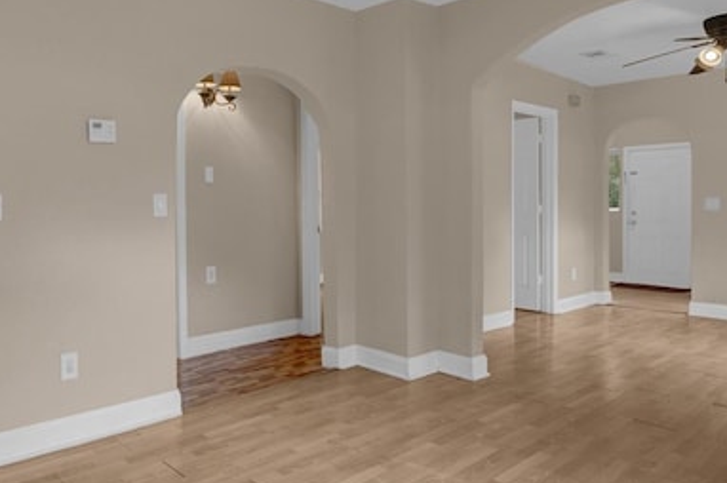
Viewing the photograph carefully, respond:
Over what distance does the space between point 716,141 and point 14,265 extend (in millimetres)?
7049

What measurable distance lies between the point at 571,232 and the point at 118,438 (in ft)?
18.7

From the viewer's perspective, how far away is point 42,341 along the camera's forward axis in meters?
2.77

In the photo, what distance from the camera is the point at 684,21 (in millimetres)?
5063

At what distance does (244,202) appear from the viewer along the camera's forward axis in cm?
515

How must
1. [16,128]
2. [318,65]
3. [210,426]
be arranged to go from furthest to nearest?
1. [318,65]
2. [210,426]
3. [16,128]

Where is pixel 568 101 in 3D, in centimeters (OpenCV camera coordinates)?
(230, -163, 708)

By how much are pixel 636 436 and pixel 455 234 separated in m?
1.62

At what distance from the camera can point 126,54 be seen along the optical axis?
121 inches

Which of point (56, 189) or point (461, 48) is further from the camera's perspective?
point (461, 48)

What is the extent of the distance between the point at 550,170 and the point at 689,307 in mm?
2170

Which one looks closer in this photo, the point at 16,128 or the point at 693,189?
the point at 16,128

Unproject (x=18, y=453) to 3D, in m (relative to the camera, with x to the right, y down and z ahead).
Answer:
(-1.70, 1.05, 2.69)

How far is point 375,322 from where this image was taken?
449 centimetres

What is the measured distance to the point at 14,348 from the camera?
2.67 m

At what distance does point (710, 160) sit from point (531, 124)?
1.88 metres

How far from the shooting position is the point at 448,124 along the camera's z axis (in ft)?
14.3

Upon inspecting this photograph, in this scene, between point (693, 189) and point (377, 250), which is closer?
point (377, 250)

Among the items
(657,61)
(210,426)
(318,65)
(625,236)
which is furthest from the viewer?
(625,236)

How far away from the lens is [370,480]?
9.01 feet

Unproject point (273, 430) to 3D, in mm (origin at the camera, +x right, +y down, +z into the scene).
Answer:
(-518, 1051, 3253)

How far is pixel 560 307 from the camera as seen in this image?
7.07 metres

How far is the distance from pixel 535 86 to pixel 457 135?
269cm
